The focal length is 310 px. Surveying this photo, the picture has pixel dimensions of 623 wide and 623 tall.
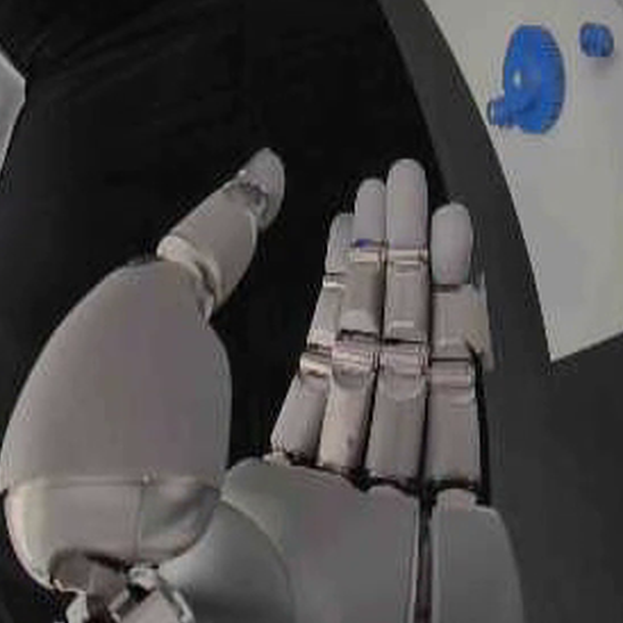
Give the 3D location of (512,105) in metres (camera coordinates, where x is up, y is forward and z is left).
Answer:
(0.104, 0.167, -0.139)

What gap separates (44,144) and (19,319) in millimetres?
637

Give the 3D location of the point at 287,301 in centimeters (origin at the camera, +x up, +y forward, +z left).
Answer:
(1.7, 64.9, 5.0)

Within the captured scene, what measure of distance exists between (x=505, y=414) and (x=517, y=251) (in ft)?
0.434

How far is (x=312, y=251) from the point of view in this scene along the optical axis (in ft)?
2.176

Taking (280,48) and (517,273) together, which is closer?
(517,273)

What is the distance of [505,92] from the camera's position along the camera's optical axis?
17.0 cm

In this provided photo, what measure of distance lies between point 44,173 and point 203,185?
777mm

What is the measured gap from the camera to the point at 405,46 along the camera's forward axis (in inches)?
16.28

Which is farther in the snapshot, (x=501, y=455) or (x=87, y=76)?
(x=87, y=76)

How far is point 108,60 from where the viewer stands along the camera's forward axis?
0.927 meters

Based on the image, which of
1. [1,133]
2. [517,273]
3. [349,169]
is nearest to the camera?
[517,273]

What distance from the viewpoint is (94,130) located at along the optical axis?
848 millimetres

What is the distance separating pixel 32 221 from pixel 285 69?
1.001m

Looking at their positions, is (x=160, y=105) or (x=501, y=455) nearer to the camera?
(x=501, y=455)

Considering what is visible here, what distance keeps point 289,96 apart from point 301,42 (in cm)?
19.0

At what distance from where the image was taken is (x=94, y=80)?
91.4cm

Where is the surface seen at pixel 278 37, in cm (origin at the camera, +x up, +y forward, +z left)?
(68.1, 80.9, 7.8)

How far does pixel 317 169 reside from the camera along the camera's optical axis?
2.298ft

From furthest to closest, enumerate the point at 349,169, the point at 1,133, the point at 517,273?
the point at 1,133
the point at 349,169
the point at 517,273

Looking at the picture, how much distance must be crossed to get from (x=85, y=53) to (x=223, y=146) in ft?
3.422

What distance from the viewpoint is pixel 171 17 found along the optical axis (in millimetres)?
915

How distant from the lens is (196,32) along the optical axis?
0.870 metres
